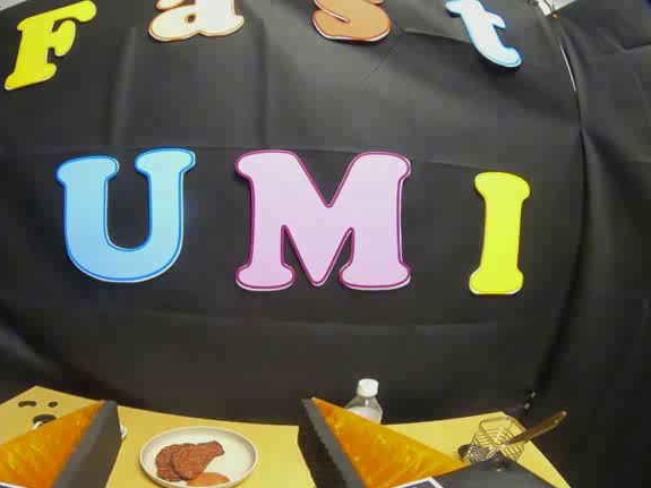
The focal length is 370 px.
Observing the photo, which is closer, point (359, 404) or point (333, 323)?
point (359, 404)

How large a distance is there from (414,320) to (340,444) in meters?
0.70

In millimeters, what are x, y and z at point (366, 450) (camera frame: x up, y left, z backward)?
(-75, -18, -104)

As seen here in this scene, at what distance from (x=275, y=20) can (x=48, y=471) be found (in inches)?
37.76

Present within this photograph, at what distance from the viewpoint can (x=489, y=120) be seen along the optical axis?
787 millimetres

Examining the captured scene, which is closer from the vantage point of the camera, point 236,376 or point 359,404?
point 359,404

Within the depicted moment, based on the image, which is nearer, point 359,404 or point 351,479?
point 351,479

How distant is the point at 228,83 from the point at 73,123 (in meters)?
0.39

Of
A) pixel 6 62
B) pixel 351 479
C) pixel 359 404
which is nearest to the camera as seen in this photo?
pixel 351 479

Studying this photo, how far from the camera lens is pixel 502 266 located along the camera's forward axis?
796mm

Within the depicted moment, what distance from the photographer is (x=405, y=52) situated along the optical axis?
76.4 cm

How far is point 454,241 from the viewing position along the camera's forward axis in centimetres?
77.8

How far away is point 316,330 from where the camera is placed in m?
0.75

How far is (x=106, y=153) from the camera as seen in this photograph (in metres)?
0.70

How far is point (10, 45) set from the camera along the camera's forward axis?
654 mm

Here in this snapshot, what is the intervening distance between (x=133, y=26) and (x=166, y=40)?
122 millimetres

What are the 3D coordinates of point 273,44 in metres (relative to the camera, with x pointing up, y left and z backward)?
(0.522, 0.083, -0.733)

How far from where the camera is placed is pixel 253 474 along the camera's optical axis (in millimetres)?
503

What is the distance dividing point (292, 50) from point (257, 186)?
379 millimetres

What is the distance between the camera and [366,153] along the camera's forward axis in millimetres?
754

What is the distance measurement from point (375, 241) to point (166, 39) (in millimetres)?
726

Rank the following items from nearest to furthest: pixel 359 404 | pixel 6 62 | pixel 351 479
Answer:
pixel 351 479
pixel 359 404
pixel 6 62

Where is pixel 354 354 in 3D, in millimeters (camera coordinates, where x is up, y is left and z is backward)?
(-265, -73, -760)
